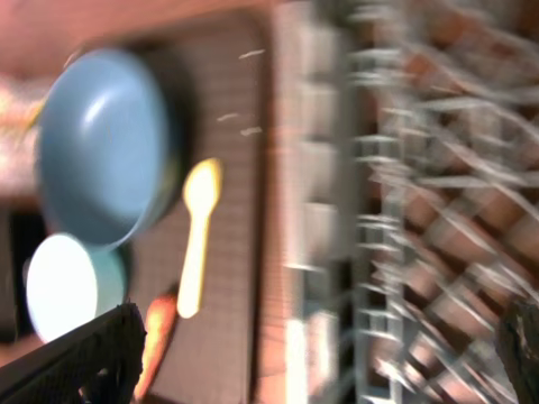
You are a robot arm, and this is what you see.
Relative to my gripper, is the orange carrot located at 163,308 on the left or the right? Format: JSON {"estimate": "left"}
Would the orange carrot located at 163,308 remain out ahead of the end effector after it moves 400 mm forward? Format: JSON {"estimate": false}
